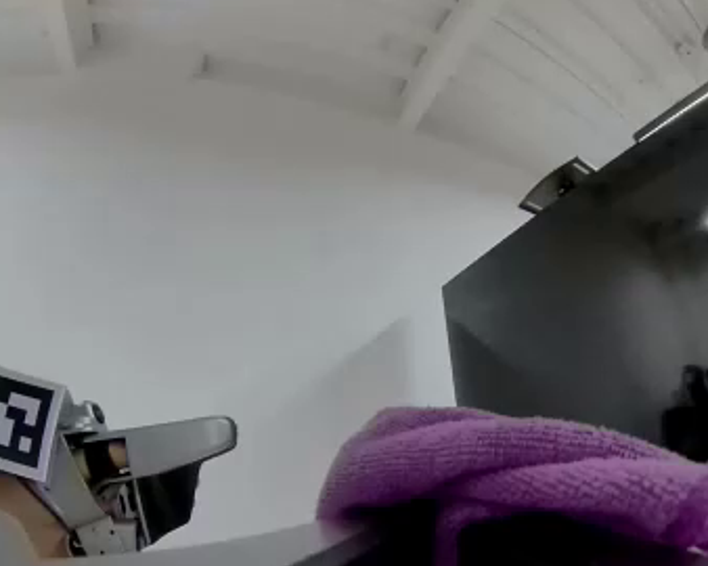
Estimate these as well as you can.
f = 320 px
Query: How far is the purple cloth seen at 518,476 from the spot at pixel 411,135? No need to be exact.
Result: 204cm
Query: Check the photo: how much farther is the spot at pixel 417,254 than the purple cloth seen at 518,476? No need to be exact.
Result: 143cm
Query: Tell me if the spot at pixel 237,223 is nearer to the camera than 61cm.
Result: no
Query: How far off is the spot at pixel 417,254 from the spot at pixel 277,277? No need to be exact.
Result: 64cm
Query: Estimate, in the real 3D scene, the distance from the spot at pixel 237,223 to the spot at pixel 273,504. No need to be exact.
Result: 105cm
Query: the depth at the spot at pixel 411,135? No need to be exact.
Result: 185cm
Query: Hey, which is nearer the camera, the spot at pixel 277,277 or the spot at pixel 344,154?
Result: the spot at pixel 277,277
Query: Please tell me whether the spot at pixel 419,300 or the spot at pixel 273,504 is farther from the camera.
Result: the spot at pixel 419,300
